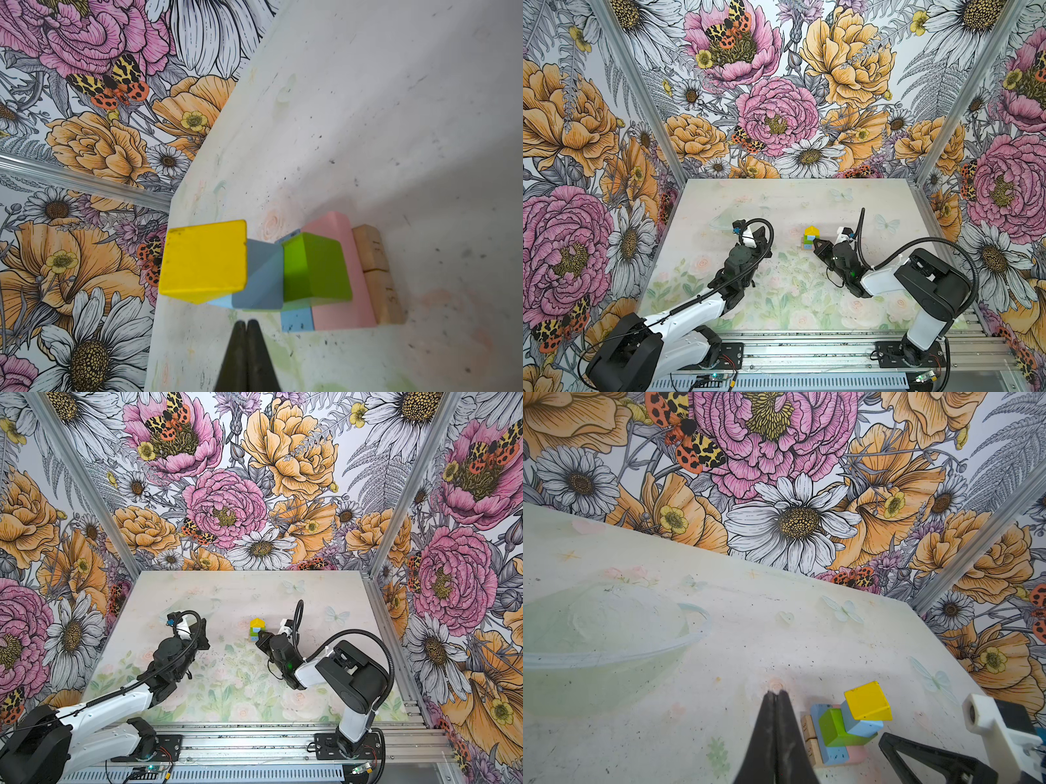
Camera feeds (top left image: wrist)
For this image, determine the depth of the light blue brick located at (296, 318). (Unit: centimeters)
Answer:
13.6 cm.
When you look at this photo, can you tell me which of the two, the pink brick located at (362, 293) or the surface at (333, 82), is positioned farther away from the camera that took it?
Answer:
The surface at (333, 82).
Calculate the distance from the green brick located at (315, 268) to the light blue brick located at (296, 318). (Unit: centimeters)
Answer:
5.2 cm.
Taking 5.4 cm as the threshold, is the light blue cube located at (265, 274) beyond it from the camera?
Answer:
Yep.
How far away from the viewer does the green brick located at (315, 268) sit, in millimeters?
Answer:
104 mm.
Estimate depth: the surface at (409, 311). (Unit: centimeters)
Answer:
11.6 cm.
